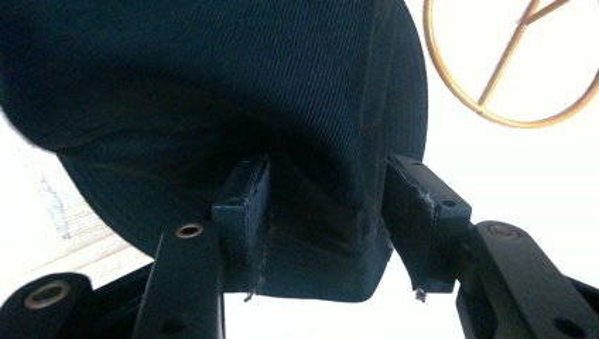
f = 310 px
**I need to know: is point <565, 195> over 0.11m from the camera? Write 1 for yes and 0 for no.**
1

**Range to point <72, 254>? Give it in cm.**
Point <72, 254> lies at roughly 19.3cm from the camera.

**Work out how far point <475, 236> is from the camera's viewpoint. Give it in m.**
Along the camera's viewing axis, point <475, 236> is 0.070m out.

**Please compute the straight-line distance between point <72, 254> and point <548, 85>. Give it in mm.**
The direct distance between point <72, 254> and point <548, 85> works out to 361mm.

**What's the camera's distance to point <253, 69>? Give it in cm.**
Point <253, 69> is at a depth of 8.2cm.

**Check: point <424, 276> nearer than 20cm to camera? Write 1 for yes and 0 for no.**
1

